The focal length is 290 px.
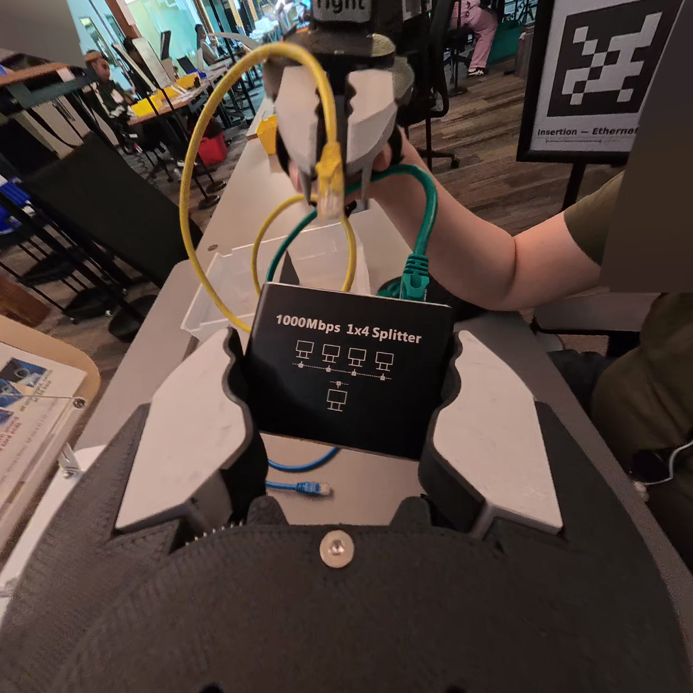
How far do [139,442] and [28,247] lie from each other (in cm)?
390.9

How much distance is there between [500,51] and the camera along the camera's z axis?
12.100 feet

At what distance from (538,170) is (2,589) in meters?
2.79

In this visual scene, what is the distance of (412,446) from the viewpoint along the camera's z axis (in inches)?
4.35

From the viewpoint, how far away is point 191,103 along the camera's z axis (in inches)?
138.25

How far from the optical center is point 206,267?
2.624 ft

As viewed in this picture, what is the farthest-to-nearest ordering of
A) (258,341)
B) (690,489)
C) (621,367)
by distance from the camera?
1. (621,367)
2. (690,489)
3. (258,341)

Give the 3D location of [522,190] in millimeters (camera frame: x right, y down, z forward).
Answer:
(1134, -1006, 1878)

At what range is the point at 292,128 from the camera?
0.15 meters

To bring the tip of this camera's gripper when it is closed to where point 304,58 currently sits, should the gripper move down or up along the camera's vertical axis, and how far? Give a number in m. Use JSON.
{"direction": "up", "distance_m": 0.152}

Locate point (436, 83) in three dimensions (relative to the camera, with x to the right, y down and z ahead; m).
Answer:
(0.536, -1.567, 1.730)

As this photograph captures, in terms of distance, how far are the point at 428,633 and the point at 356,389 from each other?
77mm

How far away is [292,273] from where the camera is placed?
1.989 ft

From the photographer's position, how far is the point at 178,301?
70.8 centimetres

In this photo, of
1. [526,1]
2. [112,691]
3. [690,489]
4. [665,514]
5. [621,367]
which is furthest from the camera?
[526,1]

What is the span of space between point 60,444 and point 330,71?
17.11 inches

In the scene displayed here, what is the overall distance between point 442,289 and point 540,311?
9.35 inches

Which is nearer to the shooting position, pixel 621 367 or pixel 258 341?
pixel 258 341

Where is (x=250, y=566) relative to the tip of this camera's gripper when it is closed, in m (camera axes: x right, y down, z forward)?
(-0.015, 0.045, -0.096)

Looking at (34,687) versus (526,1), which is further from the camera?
(526,1)

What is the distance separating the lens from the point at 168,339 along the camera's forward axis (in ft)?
2.04

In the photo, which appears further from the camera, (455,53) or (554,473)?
(455,53)

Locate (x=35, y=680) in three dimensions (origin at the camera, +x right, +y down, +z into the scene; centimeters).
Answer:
(-4.3, 4.6, 4.0)

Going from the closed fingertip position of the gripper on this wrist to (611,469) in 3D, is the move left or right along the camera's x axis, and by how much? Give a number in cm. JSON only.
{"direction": "right", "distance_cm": 27.1}

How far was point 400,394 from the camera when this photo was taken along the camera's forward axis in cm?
11.3

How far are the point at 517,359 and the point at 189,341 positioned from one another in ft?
1.95

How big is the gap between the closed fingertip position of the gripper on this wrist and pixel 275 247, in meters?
0.50
